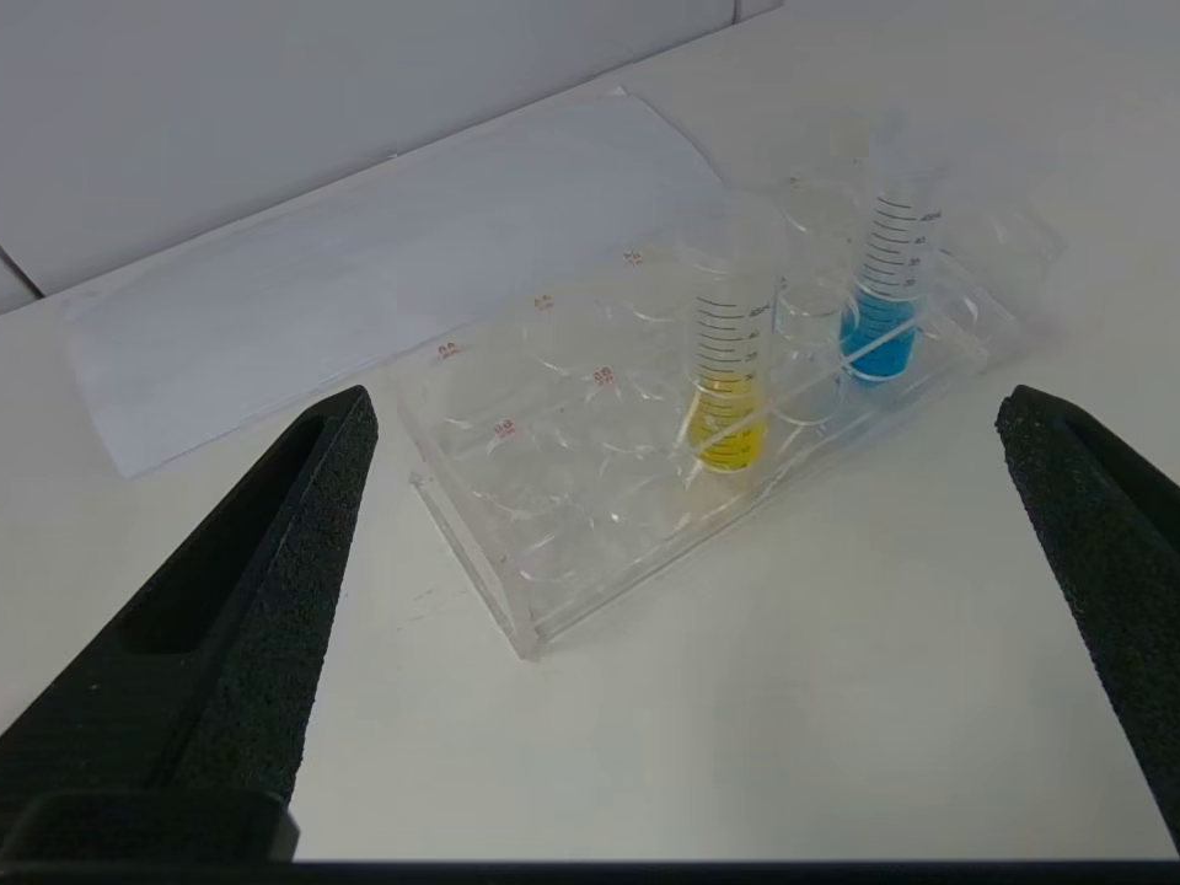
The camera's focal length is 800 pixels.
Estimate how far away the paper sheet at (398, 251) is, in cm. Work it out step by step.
Actual size: about 30.8 cm
Edges: (81, 395), (675, 127)
Size in pixels = sqrt((675 - 81)^2 + (395 - 127)^2) = 652 px
Depth = focal length * actual size / size in pixels = 800 * 30.8 / 652 = 37.8 cm
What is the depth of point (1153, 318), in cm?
37.2
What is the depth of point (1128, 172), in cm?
42.5
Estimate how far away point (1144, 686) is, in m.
0.09
